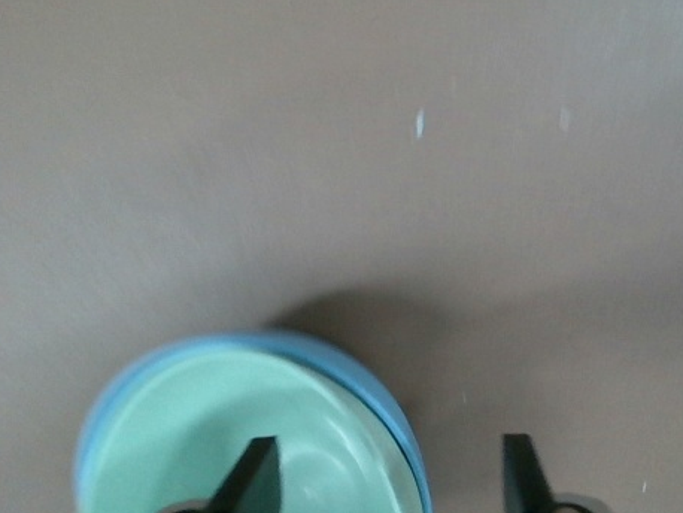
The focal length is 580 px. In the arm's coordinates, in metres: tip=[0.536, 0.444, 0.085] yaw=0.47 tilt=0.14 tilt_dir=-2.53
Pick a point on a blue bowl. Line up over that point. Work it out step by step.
Blue bowl: pixel (388, 413)
Going straight down, the gripper lands at: (427, 365)
Error right in the picture ≈ -0.006 m
Error up in the picture ≈ 0.001 m
Picture right, in the arm's axes = (cos(yaw), sin(yaw)) = (cos(0.47), sin(0.47)) = (0.892, 0.453)
Picture up, in the arm's axes = (-sin(yaw), cos(yaw)) = (-0.453, 0.892)
Move = error right × picture right + error up × picture up = -0.006 × (0.892, 0.453) + 0.001 × (-0.453, 0.892) = (-0.006, -0.002) m
Goal = tip + move = (0.536, 0.444) + (-0.006, -0.002) = (0.530, 0.442) m
Length of the move = √((-0.006)² + (-0.002)²) = 0.006 m
Lined up before moving (within 0.02 m)? 0.006 < 0.02, so yes
